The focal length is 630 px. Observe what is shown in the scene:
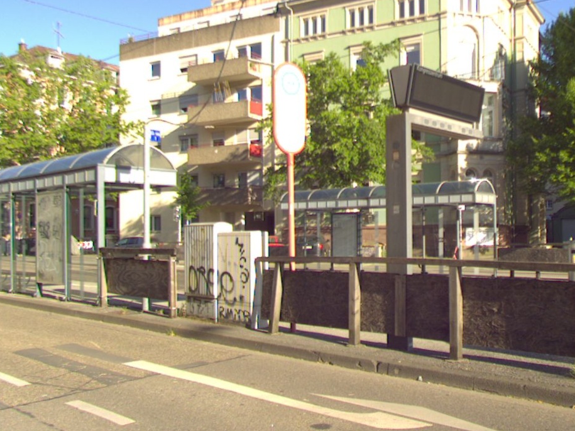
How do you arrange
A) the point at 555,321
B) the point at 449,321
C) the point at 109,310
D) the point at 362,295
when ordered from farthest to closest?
the point at 109,310, the point at 362,295, the point at 449,321, the point at 555,321

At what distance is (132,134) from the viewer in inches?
1921

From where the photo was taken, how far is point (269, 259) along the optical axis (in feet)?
28.1

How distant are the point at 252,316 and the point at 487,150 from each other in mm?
27950

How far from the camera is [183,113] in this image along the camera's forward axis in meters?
47.6

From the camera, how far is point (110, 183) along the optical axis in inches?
476

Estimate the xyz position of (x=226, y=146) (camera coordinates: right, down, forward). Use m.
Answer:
(-4.04, -4.57, 43.62)

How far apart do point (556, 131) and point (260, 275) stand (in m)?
26.9

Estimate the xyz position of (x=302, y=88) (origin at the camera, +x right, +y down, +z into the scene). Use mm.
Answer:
(221, -1677, 8561)

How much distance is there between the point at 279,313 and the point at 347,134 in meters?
24.9

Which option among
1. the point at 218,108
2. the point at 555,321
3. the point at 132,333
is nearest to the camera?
the point at 555,321

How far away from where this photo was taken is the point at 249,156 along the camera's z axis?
41.0 metres

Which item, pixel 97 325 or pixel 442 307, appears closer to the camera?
pixel 442 307

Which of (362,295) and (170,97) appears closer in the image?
(362,295)

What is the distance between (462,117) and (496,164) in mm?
27710

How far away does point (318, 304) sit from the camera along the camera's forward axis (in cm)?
787

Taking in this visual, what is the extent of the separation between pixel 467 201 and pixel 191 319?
1099cm

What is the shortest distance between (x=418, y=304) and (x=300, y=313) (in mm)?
1899

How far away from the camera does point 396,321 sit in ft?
22.6

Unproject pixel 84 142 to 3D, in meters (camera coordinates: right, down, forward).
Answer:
(-14.29, -5.07, 46.68)

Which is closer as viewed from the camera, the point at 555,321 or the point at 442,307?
the point at 555,321

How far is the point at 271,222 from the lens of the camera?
4918 cm

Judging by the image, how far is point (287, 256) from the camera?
8.30m
